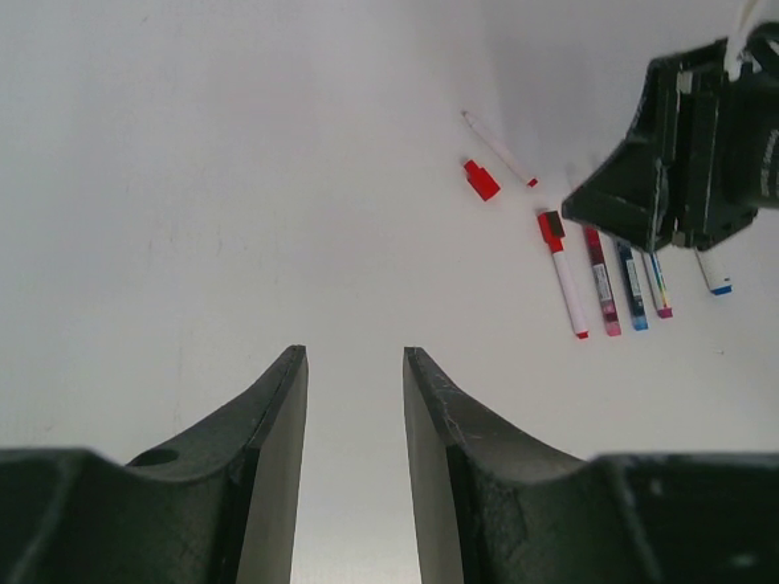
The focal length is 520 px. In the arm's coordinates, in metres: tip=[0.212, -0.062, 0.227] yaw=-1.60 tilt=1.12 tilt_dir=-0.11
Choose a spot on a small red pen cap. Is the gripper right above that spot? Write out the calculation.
Small red pen cap: pixel (550, 224)
Spot straight below the gripper: (303, 394)
Offset right in the image ≈ 0.193 m
Offset up in the image ≈ 0.132 m
Image right, in the arm's axes = (cos(yaw), sin(yaw)) = (cos(-1.60), sin(-1.60)) = (-0.029, -1.000)
Image up, in the arm's axes = (-sin(yaw), cos(yaw)) = (1.000, -0.029)
Move = offset right * image right + offset up * image up = 0.193 * (-0.029, -1.000) + 0.132 * (1.000, -0.029) = (0.126, -0.197) m
Goal = tip + move = (0.212, -0.062) + (0.126, -0.197) = (0.338, -0.259) m
Distance to move = sqrt(0.126^2 + (-0.197)^2) = 0.234 m
Lined up (within 0.02 m)? 0.234 >= 0.02, so no
